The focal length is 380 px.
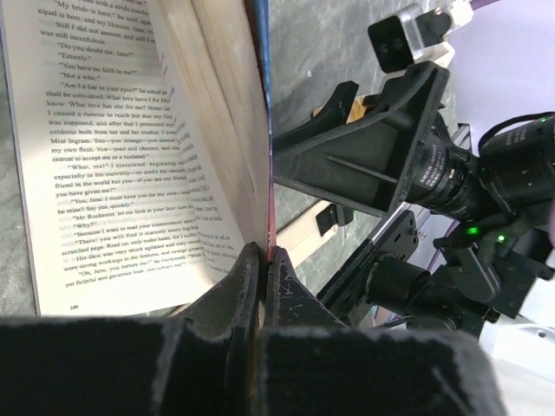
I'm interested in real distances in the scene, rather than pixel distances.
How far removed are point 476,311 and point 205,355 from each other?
1.211ft

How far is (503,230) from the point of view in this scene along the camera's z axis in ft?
0.924

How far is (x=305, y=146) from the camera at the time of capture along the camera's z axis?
0.705ft

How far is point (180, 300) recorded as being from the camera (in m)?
0.293

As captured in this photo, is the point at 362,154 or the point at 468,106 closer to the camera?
the point at 362,154

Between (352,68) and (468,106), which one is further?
(468,106)

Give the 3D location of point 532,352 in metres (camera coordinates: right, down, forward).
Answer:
(0.223, 0.126, 0.318)

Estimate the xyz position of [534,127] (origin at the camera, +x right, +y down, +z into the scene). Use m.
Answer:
(0.170, -0.053, 0.242)

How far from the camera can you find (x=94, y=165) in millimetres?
229

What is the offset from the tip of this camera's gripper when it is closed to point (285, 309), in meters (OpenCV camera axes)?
(0.005, 0.004, -0.066)

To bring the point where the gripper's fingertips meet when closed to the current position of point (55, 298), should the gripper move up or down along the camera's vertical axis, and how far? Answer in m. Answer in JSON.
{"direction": "down", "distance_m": 0.038}

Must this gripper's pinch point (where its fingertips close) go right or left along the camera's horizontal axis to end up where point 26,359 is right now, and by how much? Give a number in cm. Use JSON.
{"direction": "left", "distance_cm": 1.9}

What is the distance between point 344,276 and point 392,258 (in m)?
0.068

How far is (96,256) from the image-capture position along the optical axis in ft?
0.798

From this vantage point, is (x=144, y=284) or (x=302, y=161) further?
(x=144, y=284)

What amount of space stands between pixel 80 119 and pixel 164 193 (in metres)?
0.071

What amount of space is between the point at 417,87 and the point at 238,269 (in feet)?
0.560

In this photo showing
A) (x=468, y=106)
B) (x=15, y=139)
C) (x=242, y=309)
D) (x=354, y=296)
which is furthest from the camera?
(x=468, y=106)

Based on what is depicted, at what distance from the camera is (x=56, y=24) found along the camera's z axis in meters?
0.201

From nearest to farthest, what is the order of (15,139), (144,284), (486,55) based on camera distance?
(15,139)
(144,284)
(486,55)

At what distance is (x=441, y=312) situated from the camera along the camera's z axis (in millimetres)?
364

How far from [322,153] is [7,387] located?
202mm

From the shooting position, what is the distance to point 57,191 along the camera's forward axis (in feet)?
0.720

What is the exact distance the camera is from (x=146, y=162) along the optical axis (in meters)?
0.251

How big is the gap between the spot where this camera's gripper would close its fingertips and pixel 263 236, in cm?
1.6

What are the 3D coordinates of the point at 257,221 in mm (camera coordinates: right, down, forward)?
(-8, 5, 143)

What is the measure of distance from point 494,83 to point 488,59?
3.5 centimetres
